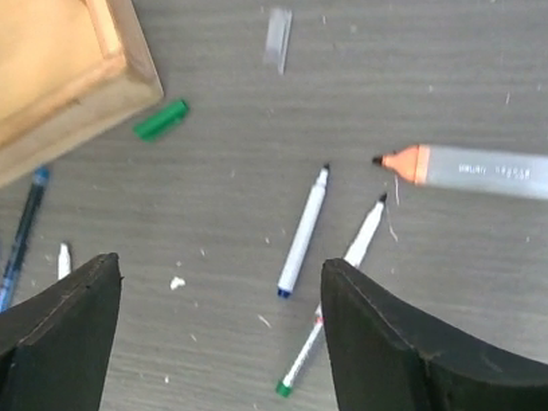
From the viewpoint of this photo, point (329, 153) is 340 mm away.
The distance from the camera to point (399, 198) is 326 mm.
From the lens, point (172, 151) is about 368 mm away.
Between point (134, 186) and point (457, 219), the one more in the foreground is point (457, 219).
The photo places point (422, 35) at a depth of 340 mm.
